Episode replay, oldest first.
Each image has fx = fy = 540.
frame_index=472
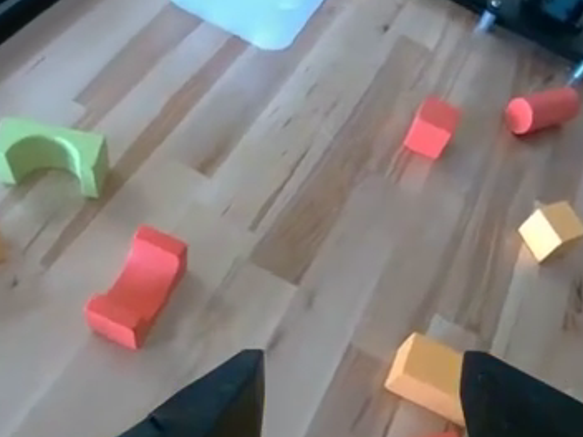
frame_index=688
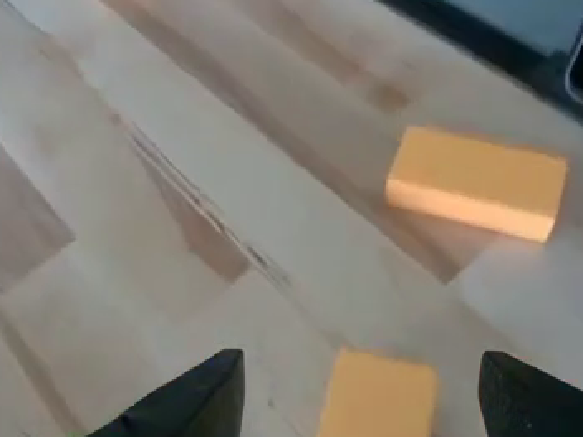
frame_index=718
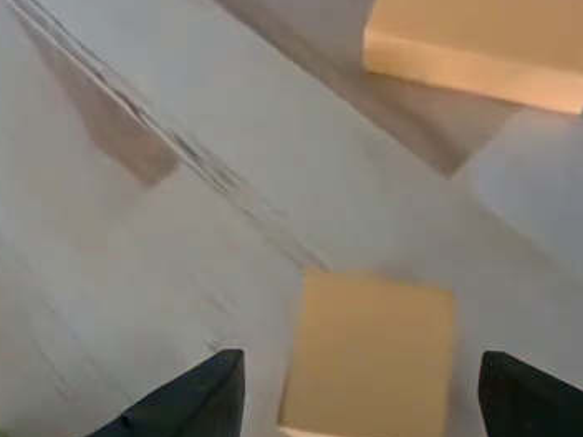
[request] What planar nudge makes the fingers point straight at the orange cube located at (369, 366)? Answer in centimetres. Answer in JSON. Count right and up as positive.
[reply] {"right_cm": -0.2, "up_cm": 0.8}
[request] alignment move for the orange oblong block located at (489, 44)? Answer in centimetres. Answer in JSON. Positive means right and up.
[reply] {"right_cm": 3.2, "up_cm": 6.7}
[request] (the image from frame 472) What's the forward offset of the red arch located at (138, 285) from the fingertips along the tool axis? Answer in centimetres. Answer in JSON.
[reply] {"answer_cm": 19.4}
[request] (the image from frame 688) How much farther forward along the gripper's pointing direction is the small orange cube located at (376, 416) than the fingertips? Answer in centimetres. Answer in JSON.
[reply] {"answer_cm": 2.8}
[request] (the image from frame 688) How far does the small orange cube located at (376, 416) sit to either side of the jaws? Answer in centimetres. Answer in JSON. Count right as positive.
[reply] {"right_cm": 0.4}
